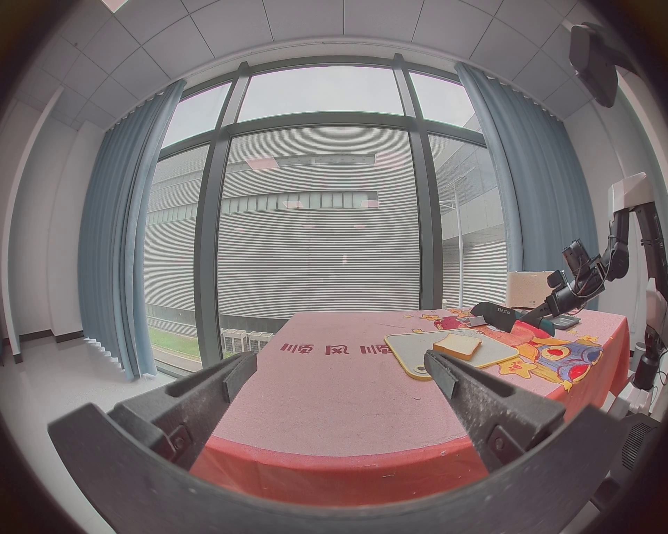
Q1. camera to the surface at 470,326 distance pls
Round it.
A1. 45 cm

Q2. the depth at the surface at 311,334? Round it.
A2. 45 cm

Q3. I'd like the distance from the camera to the surface at 241,195. Round it.
A3. 117 cm

Q4. Where along the depth axis is the surface at 315,370, counting from the camera? Round it.
A4. 28 cm

Q5. I'd like the distance from the camera to the surface at 491,175. Round it.
A5. 107 cm

Q6. Is the surface at 179,233 less than 70 cm away from where the picture was taken? Return a boolean.
A6. False

Q7. Checking: how far is the surface at 305,297 from my camera right now? Round it.
A7. 115 cm

